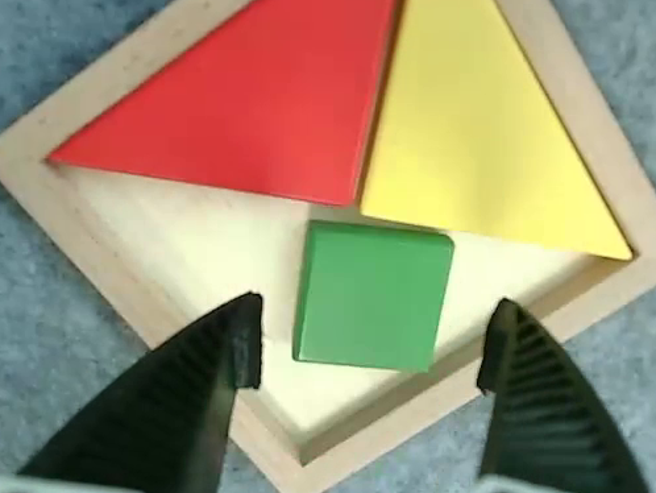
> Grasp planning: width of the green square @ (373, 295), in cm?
3.5 cm
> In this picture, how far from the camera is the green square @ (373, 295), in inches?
5.6 in
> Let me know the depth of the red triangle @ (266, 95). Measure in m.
0.128 m
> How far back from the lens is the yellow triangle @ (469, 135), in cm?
13.3 cm
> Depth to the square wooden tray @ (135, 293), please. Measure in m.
0.141 m
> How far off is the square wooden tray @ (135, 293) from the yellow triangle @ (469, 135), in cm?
8.6 cm
